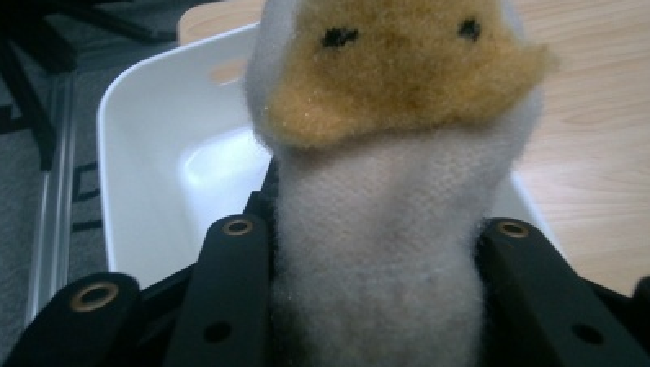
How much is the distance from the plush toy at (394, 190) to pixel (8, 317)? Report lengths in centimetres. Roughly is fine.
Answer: Around 128 cm.
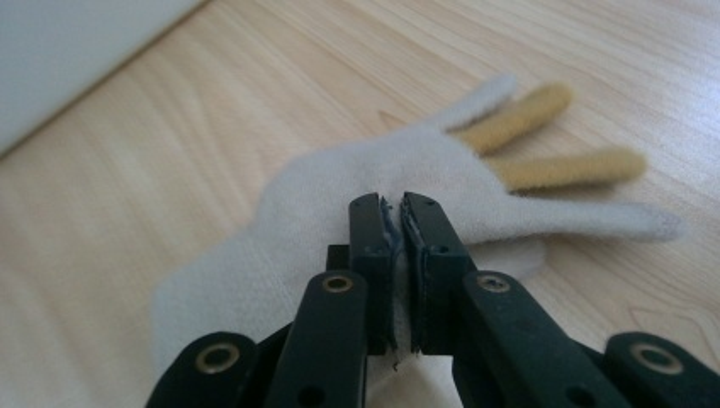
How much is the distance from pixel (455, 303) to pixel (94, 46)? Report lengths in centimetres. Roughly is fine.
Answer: Around 22 cm.
